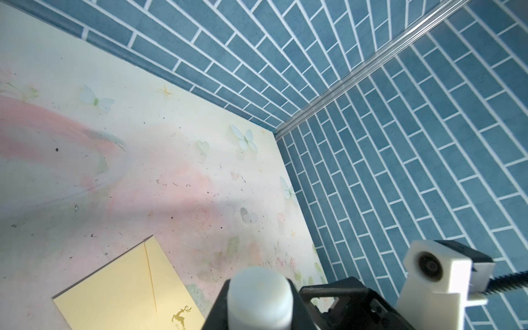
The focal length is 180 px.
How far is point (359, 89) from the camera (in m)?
0.641
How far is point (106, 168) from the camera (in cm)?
26.7
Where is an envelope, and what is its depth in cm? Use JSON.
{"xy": [134, 294], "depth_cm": 23.2}
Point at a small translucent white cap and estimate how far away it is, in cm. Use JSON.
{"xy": [259, 292], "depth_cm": 6.2}
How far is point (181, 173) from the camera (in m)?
0.359
